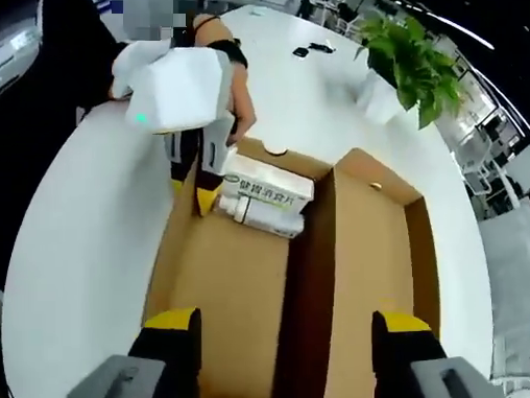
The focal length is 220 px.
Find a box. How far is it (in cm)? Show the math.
Position in the image: (256, 179)
Edges: (263, 201), (272, 165)
Apparent size = sqrt((272 - 263)**2 + (201 - 165)**2) = 37 px
Real size ~ 4.5 cm
Depth = focal length * real size / apparent size = 220 * 4.5 / 37 = 26.8 cm
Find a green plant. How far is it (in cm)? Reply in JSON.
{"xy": [404, 57], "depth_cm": 36.2}
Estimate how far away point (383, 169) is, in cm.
25.7
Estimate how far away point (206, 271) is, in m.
0.243
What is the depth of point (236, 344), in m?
0.215
